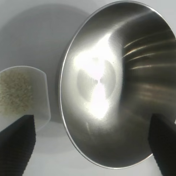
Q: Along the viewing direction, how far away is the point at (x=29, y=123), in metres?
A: About 0.114 metres.
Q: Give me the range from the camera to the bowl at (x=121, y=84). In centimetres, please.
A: About 32.0 centimetres.
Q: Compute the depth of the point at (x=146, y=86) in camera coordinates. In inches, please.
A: About 12.0 inches.
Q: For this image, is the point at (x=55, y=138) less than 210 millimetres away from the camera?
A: No.
